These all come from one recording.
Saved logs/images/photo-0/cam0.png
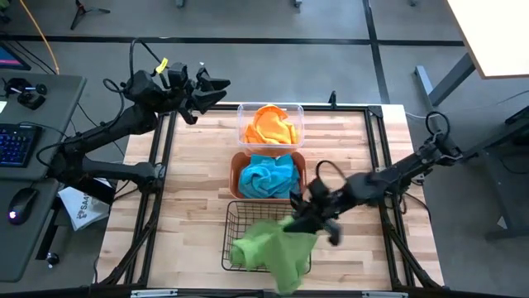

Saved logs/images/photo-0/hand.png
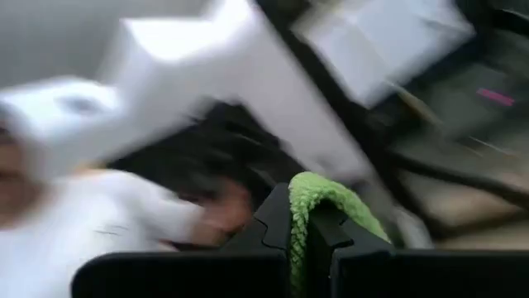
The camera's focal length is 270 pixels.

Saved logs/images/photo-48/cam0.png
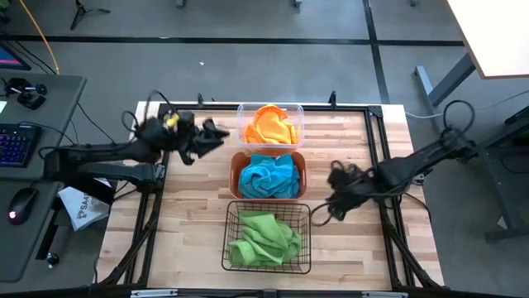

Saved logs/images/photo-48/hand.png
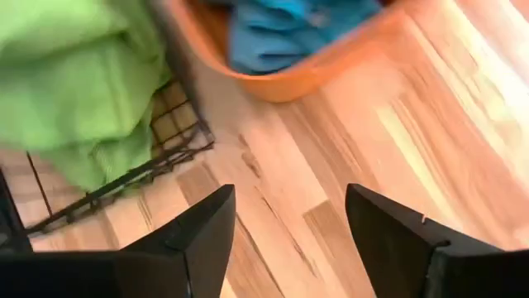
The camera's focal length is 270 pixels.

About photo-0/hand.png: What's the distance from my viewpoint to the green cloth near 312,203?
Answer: I'd say 8.2 centimetres.
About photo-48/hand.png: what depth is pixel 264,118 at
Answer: About 29.6 centimetres from the camera.
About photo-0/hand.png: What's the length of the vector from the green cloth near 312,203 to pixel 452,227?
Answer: About 69.1 centimetres apart.
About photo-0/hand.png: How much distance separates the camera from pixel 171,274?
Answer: Looks like 3.4 centimetres.
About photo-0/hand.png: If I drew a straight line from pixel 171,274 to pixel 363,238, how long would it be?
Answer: roughly 4.6 centimetres
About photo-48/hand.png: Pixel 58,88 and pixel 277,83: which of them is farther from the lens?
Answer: It would be pixel 58,88.
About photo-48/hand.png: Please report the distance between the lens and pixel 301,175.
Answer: It's about 28.5 centimetres away.
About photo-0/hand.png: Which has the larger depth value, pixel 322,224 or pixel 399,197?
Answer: The farther one is pixel 399,197.
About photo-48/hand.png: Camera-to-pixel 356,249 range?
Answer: About 27.0 centimetres from the camera.
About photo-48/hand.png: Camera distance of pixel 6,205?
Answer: It's roughly 31.0 centimetres from the lens.
